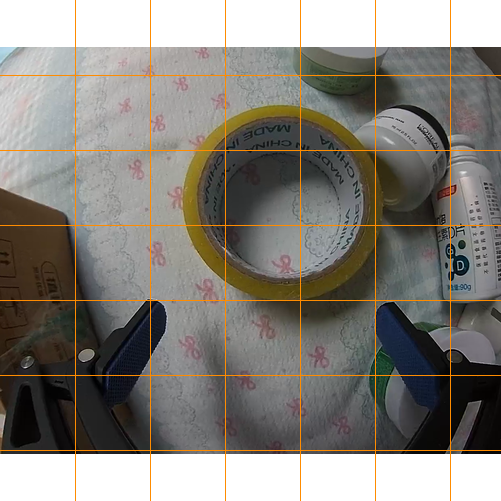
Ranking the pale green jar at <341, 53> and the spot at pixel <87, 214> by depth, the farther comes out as the spot at pixel <87, 214>.
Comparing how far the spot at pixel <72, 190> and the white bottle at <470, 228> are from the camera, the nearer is the white bottle at <470, 228>.
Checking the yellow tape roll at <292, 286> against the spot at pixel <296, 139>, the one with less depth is the yellow tape roll at <292, 286>.
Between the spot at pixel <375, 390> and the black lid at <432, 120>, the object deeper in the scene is the spot at pixel <375, 390>.
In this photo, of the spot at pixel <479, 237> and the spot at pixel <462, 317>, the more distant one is the spot at pixel <462, 317>.
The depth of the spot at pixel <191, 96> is 15.3 cm.
